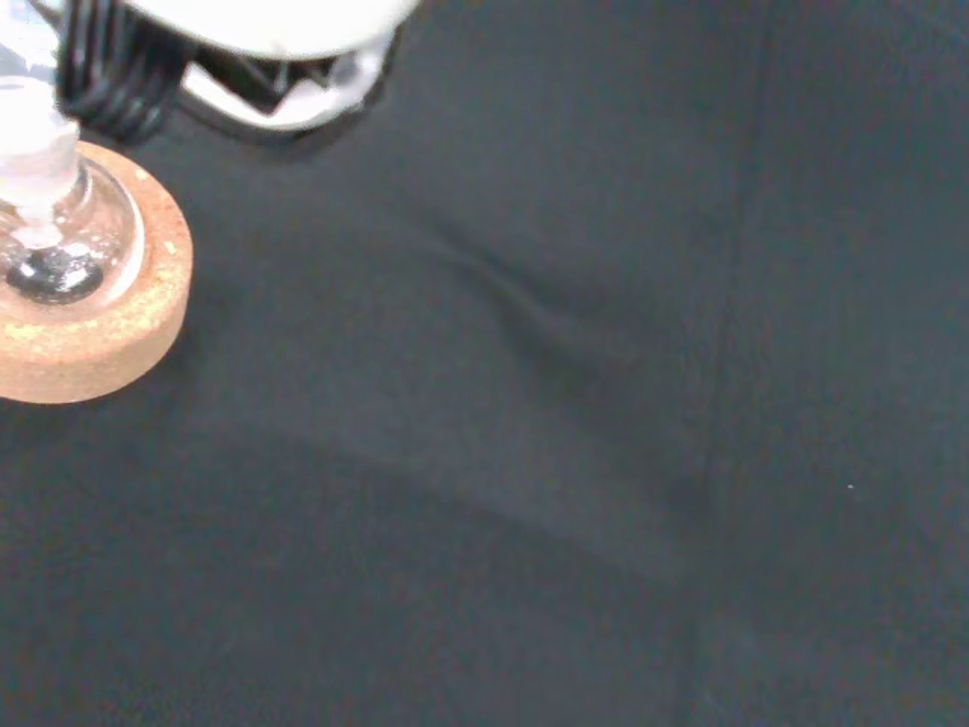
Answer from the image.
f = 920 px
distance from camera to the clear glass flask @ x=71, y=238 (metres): 0.25
